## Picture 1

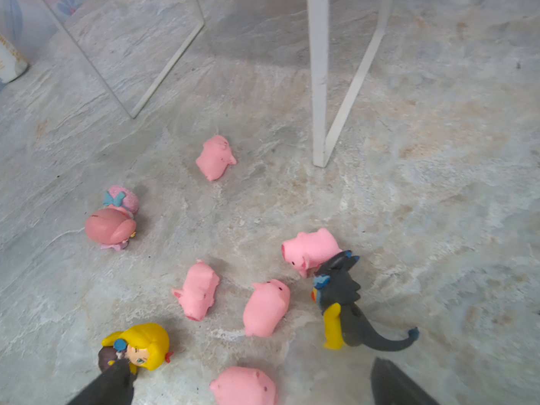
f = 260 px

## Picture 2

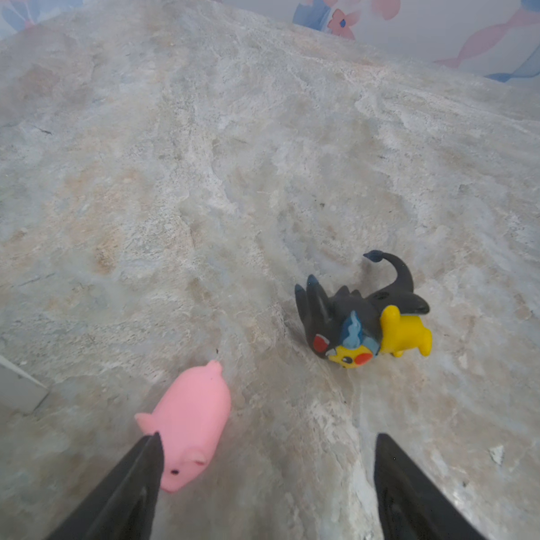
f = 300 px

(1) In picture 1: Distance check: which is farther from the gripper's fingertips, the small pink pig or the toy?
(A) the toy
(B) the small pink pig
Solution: (B) the small pink pig
